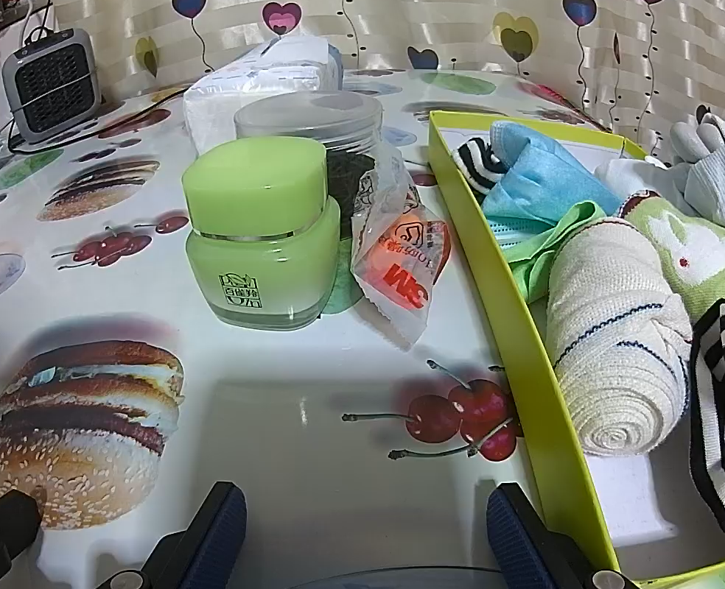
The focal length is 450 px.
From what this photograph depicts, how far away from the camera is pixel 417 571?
10.0cm

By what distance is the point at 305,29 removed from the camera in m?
0.540

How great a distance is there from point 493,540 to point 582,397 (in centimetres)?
4.4

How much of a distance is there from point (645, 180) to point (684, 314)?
0.123 m

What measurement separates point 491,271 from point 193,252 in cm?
10.6

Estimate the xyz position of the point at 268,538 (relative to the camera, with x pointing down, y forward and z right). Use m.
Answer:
(0.065, 0.108, -0.026)

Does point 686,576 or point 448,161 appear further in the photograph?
point 448,161

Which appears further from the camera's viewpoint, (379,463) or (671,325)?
(379,463)

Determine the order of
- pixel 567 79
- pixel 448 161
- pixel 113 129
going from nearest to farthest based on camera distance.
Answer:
pixel 448 161, pixel 113 129, pixel 567 79

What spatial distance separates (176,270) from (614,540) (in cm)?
20.6

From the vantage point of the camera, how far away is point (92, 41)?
1.572 ft

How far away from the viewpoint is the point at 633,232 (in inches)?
5.19

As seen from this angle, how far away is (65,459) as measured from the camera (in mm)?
123

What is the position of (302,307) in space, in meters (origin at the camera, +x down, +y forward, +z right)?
(0.004, 0.163, -0.022)

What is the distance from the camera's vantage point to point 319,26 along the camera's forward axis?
543 millimetres

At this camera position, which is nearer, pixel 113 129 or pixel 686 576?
pixel 686 576

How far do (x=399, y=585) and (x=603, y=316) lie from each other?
0.088 m

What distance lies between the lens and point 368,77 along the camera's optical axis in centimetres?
50.5

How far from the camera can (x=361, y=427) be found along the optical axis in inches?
5.37

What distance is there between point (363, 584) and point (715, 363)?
11.1 centimetres

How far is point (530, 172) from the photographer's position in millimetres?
163

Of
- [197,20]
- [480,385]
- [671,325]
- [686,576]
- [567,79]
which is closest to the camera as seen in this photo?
[686,576]

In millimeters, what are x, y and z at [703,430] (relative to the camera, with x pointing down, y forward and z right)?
(31, 91, 90)
